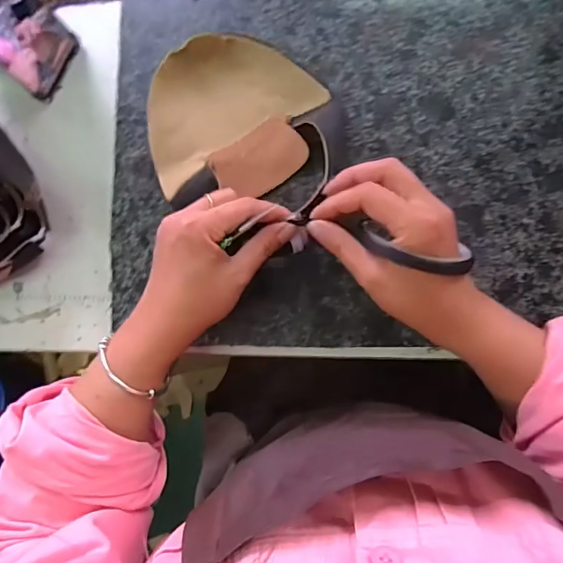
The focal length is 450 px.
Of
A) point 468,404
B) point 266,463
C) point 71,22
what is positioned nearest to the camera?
point 266,463

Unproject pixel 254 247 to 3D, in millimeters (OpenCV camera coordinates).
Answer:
(-19, -24, 336)

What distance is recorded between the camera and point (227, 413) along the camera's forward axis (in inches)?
19.81

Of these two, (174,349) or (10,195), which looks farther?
(10,195)

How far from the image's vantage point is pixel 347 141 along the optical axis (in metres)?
0.415

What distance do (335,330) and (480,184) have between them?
0.183 m

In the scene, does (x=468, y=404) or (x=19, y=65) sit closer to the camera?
(x=468, y=404)

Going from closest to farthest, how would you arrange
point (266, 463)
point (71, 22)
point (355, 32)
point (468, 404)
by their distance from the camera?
1. point (266, 463)
2. point (468, 404)
3. point (355, 32)
4. point (71, 22)

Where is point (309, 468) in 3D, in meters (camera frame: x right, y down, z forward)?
(0.018, 0.123, 0.287)

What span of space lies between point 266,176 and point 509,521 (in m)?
0.320

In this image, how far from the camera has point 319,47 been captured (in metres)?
0.434

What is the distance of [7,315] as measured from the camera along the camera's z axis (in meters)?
0.445

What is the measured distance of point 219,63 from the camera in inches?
16.36

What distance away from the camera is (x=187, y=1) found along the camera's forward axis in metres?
0.456

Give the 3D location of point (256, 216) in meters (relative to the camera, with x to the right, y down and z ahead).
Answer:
(-0.018, -0.046, 0.329)

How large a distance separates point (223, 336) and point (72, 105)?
0.294 metres

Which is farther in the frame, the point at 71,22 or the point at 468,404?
the point at 71,22

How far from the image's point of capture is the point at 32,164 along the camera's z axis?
47.5cm

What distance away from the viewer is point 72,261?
17.64 inches

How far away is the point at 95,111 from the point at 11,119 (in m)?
0.095

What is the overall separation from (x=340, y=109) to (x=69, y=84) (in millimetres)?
289

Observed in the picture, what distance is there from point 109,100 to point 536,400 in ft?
1.557

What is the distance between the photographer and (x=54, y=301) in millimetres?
439
